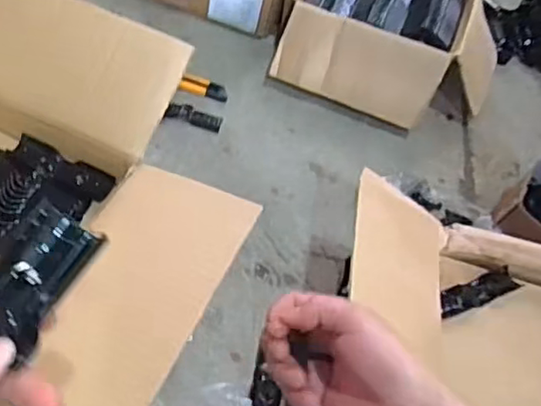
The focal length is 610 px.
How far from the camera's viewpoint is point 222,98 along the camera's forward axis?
3.523ft

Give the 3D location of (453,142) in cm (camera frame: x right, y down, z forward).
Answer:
(30.8, -11.2, 115.8)

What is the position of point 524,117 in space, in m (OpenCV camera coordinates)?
(0.453, -0.165, 1.245)

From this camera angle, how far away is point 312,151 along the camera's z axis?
1.048 meters

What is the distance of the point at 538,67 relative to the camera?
4.363 ft

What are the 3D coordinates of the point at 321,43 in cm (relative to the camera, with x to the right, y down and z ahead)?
(8.3, -27.9, 108.0)

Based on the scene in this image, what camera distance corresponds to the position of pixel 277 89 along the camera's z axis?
3.654 ft

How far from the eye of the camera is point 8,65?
65.7 cm

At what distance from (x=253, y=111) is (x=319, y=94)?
0.120 meters

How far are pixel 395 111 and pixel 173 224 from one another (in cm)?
65.2

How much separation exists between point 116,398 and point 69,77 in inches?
14.52

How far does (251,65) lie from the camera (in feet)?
3.730

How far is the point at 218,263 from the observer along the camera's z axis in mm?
538

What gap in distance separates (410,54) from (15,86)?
0.672 meters

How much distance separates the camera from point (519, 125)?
4.067ft

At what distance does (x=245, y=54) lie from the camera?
3.797 feet

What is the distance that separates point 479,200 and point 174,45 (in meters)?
0.636

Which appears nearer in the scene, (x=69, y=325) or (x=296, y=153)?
(x=69, y=325)

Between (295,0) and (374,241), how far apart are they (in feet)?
1.771
